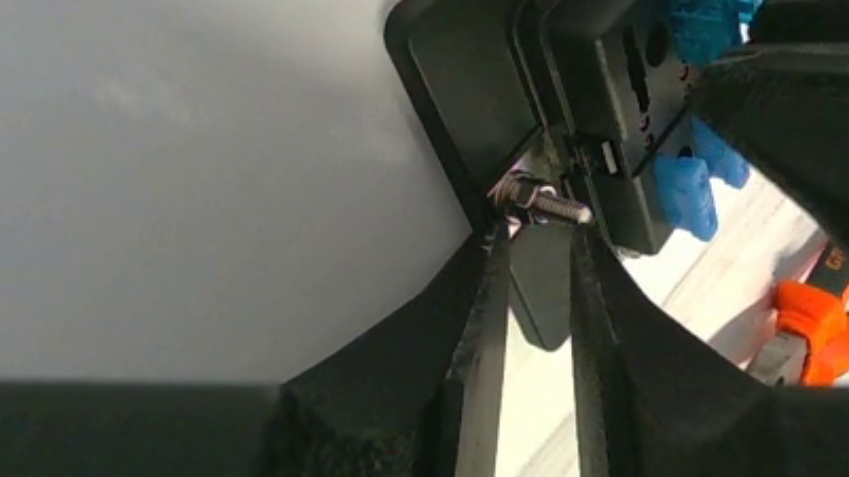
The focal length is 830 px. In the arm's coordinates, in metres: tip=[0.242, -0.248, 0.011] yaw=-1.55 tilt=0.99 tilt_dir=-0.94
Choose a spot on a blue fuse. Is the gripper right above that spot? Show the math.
Blue fuse: at (680, 174)
Spot straight below the gripper: (500, 234)
Error right in the picture ≈ 0.017 m
Error up in the picture ≈ 0.013 m
Picture right, in the arm's axes = (cos(yaw), sin(yaw)) = (cos(-1.55), sin(-1.55)) = (0.021, -1.000)
Picture up, in the arm's axes = (-sin(yaw), cos(yaw)) = (1.000, 0.021)
Move = error right × picture right + error up × picture up = 0.017 × (0.021, -1.000) + 0.013 × (1.000, 0.021) = (0.013, -0.017) m
New position = tip + move = (0.242, -0.248) + (0.013, -0.017) = (0.255, -0.265) m
Length of the move = √(0.013² + (-0.017)²) = 0.021 m
Lined up (within 0.02 m)? 0.021 ≥ 0.02, so no
